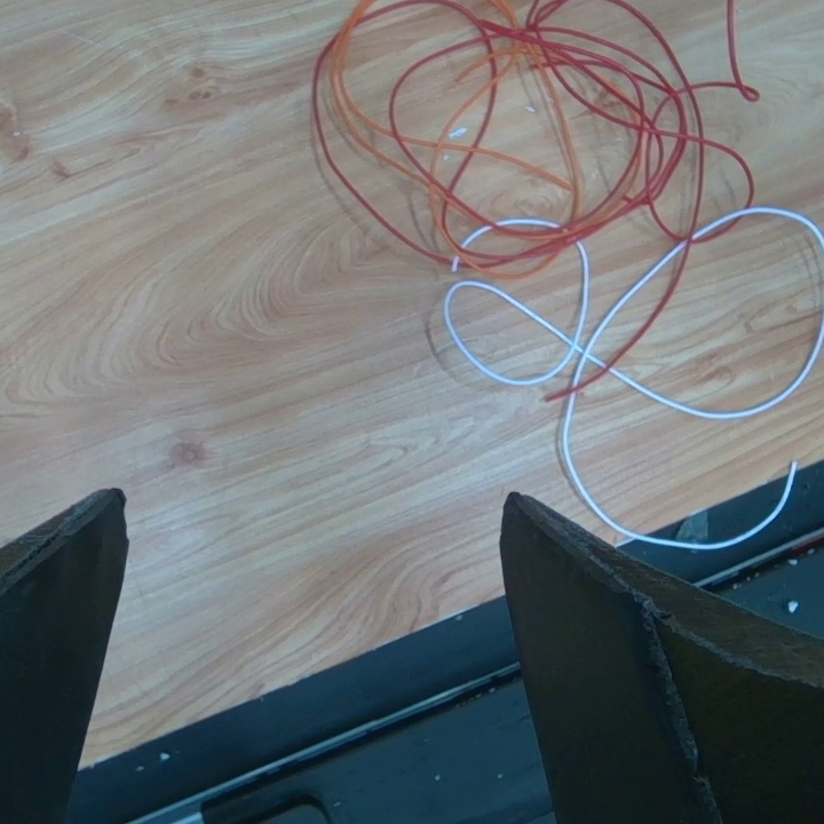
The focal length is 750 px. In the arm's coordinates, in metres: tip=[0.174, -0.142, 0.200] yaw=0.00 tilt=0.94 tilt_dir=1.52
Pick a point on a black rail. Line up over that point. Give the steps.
Black rail: pixel (777, 559)
Going straight down, the gripper lands at: (289, 485)
Gap right in the picture ≈ 0.240 m
Gap up in the picture ≈ -0.035 m
Picture right, in the arm's axes = (cos(yaw), sin(yaw)) = (cos(0.00), sin(0.00)) = (1.000, 0.000)
Picture up, in the arm's axes = (-sin(yaw), cos(yaw)) = (0.000, 1.000)
Move = gap right · picture right + gap up · picture up = 0.240 · (1.000, 0.000) + (-0.035) · (0.000, 1.000) = (0.240, -0.035) m
Target = tip + move = (0.174, -0.142) + (0.240, -0.035) = (0.414, -0.177) m
Distance to move = √(0.240² + (-0.035)²) = 0.243 m
Lined up before the move (within 0.02 m)? 0.243 ≥ 0.02, so no
